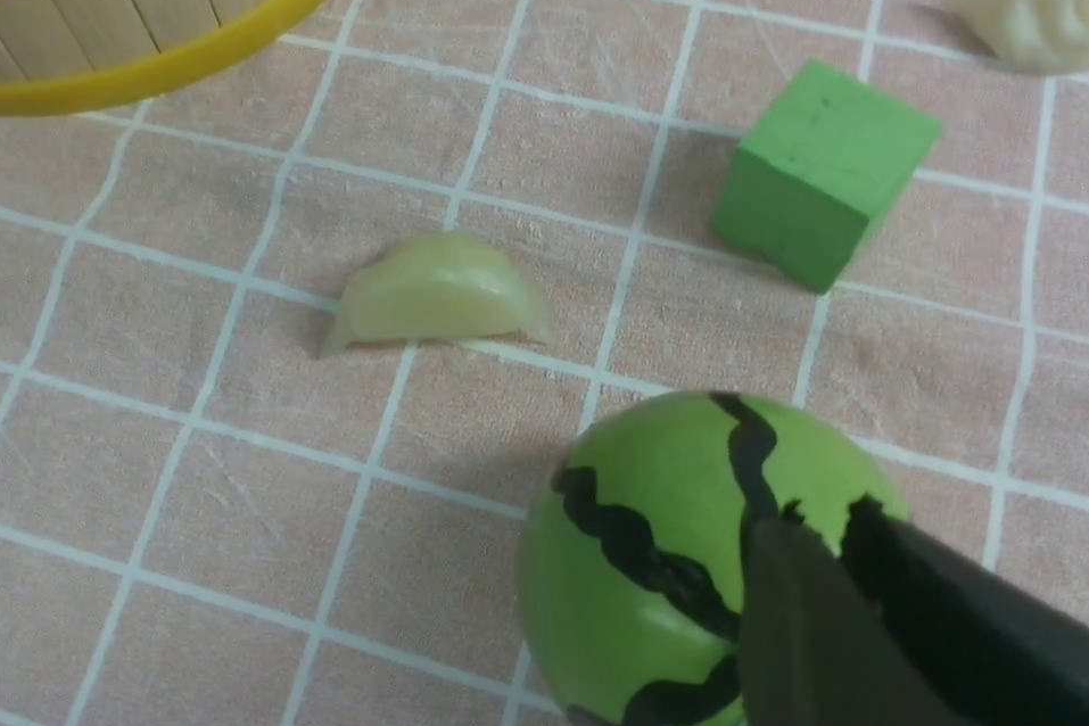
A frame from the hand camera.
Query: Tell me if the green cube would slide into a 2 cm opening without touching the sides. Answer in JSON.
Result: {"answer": false}
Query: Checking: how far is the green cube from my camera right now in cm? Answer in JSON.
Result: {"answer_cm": 24.0}
